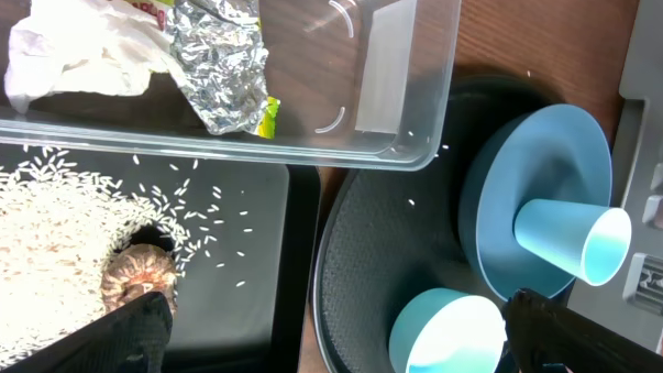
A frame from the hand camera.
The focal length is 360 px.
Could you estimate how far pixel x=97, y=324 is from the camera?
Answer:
About 7.3 centimetres.
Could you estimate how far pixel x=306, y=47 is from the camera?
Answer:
About 26.5 centimetres.
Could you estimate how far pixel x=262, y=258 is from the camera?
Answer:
About 27.9 centimetres.
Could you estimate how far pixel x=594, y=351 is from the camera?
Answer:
About 6.4 centimetres.
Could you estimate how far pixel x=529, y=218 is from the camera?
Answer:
About 37.5 centimetres.
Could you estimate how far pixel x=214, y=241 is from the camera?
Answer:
About 26.1 centimetres.
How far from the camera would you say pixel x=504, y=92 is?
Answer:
About 35.0 centimetres.
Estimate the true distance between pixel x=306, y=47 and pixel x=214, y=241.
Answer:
About 15.7 centimetres.
